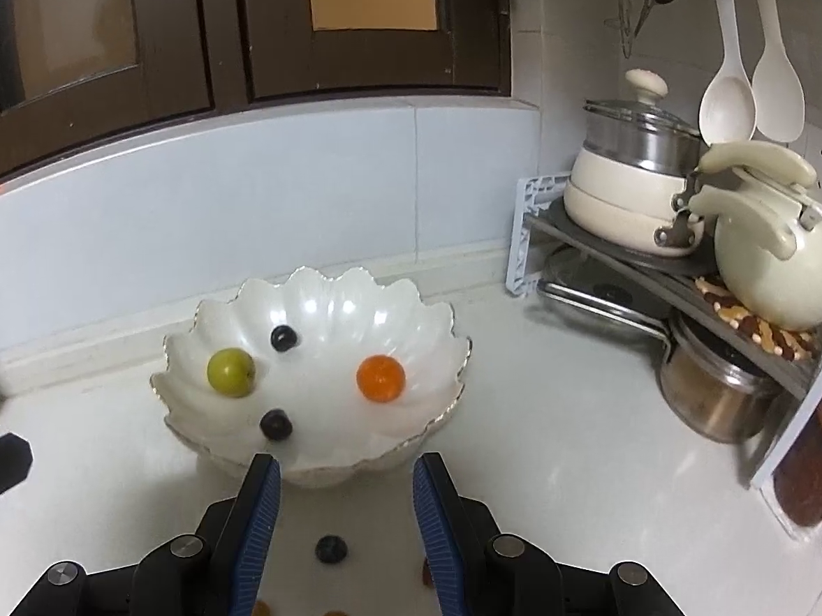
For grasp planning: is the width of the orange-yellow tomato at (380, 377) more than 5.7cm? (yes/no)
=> No.
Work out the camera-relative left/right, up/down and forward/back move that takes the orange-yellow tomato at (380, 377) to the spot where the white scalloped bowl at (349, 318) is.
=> Left by 2.8cm / up by 6.0cm / forward by 9.4cm.
